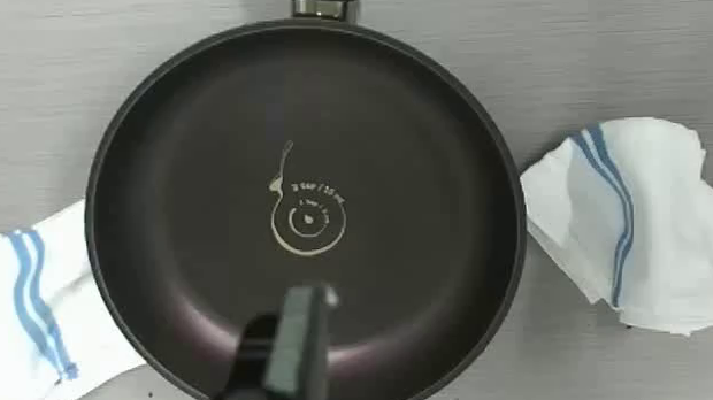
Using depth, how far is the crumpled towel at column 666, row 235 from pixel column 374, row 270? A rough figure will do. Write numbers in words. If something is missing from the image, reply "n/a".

twenty-three centimetres

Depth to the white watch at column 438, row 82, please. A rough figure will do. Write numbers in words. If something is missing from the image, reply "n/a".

n/a

